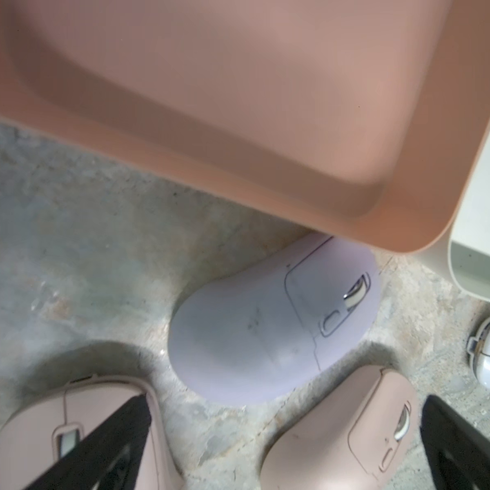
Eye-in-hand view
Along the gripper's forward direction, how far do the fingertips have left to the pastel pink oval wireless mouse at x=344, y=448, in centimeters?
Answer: 3 centimeters from the fingertips.
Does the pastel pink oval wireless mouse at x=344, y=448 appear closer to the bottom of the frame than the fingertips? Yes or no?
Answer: Yes.
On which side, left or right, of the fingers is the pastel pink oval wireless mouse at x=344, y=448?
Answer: I'm going with right.
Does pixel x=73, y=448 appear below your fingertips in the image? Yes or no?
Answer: Yes.
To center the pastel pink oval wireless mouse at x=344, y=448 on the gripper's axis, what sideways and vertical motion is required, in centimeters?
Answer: You'd move 3 centimeters right and 7 centimeters down.
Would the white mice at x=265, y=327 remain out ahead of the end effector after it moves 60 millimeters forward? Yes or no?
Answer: no
